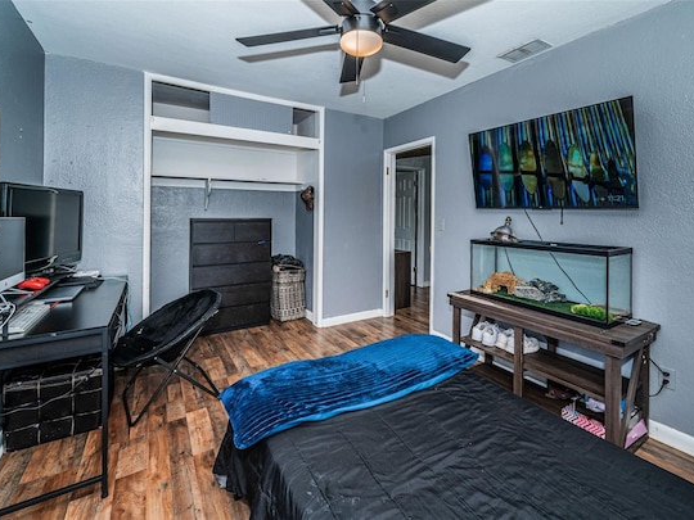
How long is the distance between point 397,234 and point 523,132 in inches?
173

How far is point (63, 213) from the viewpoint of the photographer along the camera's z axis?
8.17ft

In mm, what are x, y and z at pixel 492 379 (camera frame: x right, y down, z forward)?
(1184, 967, 2890)

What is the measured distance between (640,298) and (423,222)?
14.8ft

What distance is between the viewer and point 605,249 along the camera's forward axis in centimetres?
219

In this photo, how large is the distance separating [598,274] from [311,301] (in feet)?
10.1

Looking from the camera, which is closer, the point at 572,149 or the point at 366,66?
the point at 572,149

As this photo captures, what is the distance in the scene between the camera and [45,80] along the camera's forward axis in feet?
9.54

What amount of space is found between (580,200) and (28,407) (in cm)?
366

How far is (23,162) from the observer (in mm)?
2455

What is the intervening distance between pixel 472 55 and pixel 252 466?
3.08m

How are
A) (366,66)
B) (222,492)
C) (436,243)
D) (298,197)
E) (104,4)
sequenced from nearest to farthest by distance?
(222,492)
(104,4)
(366,66)
(436,243)
(298,197)

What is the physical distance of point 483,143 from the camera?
10.0ft

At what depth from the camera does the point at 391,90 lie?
3578 mm

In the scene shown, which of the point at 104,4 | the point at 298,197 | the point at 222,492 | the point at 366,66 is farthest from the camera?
the point at 298,197

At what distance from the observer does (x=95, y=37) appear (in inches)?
105

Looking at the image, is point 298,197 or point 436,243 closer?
point 436,243

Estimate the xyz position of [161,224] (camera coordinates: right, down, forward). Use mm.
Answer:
(-2110, -409, 4132)

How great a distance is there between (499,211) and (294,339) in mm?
2420

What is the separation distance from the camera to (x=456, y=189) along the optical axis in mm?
3540

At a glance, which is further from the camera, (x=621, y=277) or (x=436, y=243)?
(x=436, y=243)

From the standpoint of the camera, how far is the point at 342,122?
14.2ft

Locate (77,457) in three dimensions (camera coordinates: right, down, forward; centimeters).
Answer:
(-148, 109, 201)
